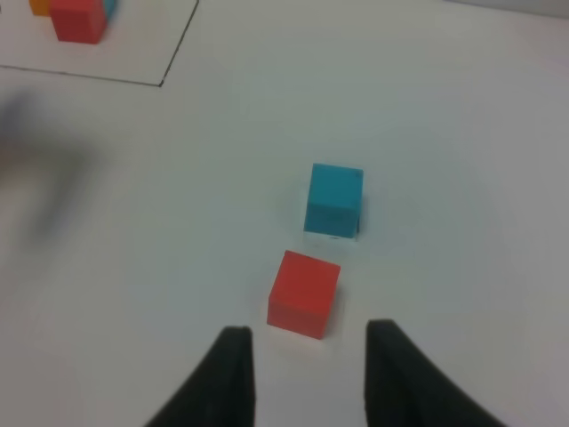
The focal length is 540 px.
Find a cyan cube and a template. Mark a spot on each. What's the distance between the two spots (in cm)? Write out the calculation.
Cyan cube: pixel (335, 198), depth ~ 41.1 cm
Template: pixel (133, 49), depth ~ 56.1 cm
Offset in the image plane ~ 25.0 cm
Depth offset = 56.1 - 41.1 = 15.0 cm
Distance = sqrt(offset in the image plane**2 + depth offset**2) = sqrt(25.0**2 + 15.0**2) = 29.2 cm
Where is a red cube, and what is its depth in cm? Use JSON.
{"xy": [304, 292], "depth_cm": 36.3}
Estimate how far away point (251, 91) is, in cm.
53.8
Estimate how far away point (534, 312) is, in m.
0.411
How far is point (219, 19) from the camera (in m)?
0.607
